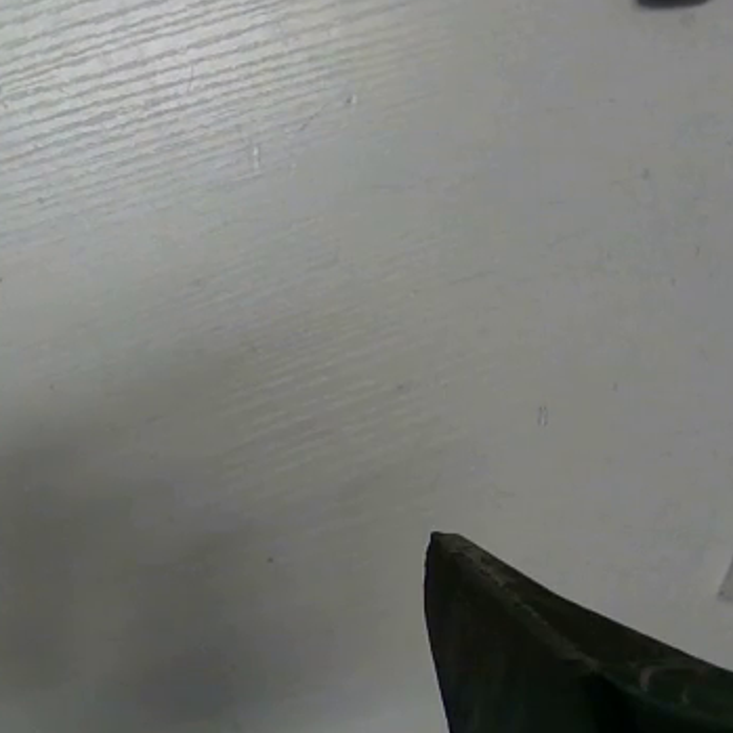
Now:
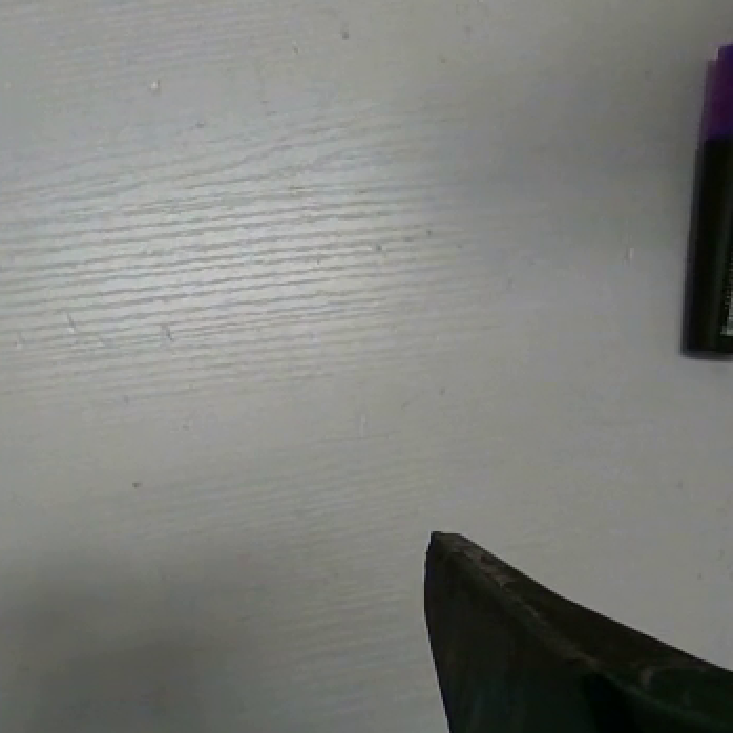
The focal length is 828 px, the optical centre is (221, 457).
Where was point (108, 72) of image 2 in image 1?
out of view
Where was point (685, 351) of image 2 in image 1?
[643, 0]
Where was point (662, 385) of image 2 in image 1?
[617, 50]
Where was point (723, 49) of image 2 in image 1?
out of view
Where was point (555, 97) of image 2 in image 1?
out of view
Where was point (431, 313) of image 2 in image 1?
out of view
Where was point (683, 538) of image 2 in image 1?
[654, 239]
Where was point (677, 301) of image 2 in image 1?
out of view
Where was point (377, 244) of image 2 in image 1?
out of view
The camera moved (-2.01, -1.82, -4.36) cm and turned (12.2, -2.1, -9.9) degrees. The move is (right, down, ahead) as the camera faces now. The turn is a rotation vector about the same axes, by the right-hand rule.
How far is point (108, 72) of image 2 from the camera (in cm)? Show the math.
Match in image 1: out of view, so can't triangulate
Depth ≈ 27.6 cm
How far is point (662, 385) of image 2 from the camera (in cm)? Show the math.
Match in image 1: (617, 50)
Lens distortion: small
Corrected for the turn = (617, 50) rotated by (-12.2, 2.1, 9.9) degrees = (673, 315)
Parallax in y = 315 - 385 = -70 px
Pixels from centre = 315 - 457 = -142 px
Depth = (focal length * move down - pixels from centre * move ahead) / parallax = (828 * (-1.82) - (-142) * (-4.36)) / (-70) = (-1506.96 - 619.12) / (-70) = -2126.08 / (-70) = 30.4 cm
